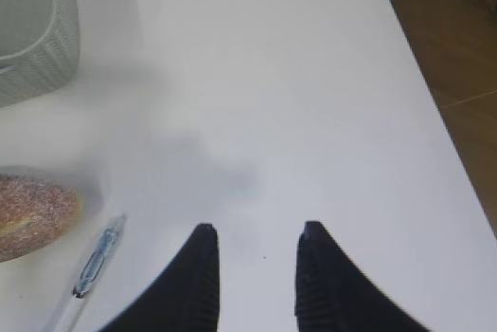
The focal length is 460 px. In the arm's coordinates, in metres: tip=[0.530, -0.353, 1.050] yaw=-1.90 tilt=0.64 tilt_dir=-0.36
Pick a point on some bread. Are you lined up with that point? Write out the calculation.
Bread: at (8, 215)
Where the gripper would land if lowered vertically: (244, 237)
Offset right in the picture ≈ -0.162 m
Offset up in the picture ≈ 0.017 m
Picture right, in the arm's axes = (cos(yaw), sin(yaw)) = (cos(-1.90), sin(-1.90)) = (-0.323, -0.946)
Picture up, in the arm's axes = (-sin(yaw), cos(yaw)) = (0.946, -0.323)
Move = offset right × picture right + offset up × picture up = -0.162 × (-0.323, -0.946) + 0.017 × (0.946, -0.323) = (0.068, 0.148) m
Goal = tip + move = (0.530, -0.353) + (0.068, 0.148) = (0.598, -0.205) m
Length of the move = √(0.068² + 0.148²) = 0.163 m
Lined up (within 0.02 m)? 0.163 ≥ 0.02, so no
